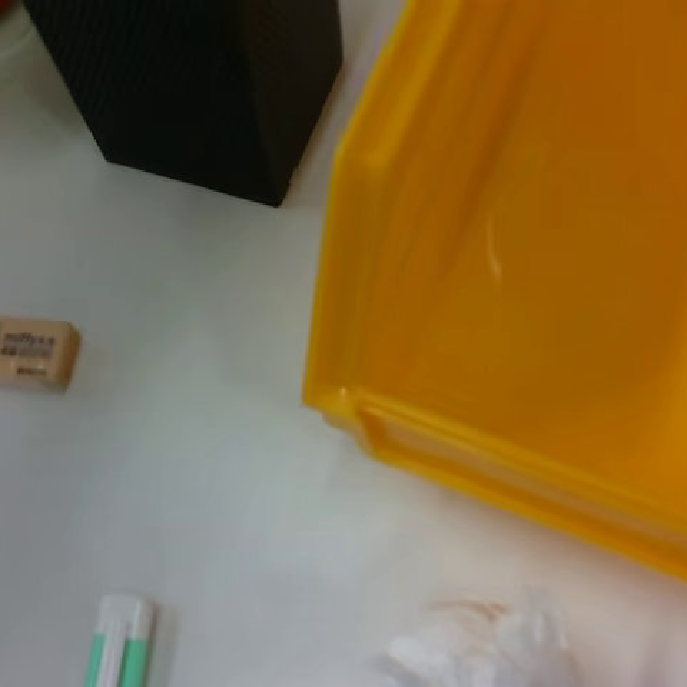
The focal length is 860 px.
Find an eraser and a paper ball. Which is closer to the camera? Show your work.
Eraser: at (22, 351), depth ≈ 28.3 cm
Paper ball: at (483, 660), depth ≈ 23.9 cm
Compare the depths: 23.9 < 28.3
Closer to the camera: paper ball
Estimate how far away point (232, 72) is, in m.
0.250
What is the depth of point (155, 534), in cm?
26.8
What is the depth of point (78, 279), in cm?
30.5
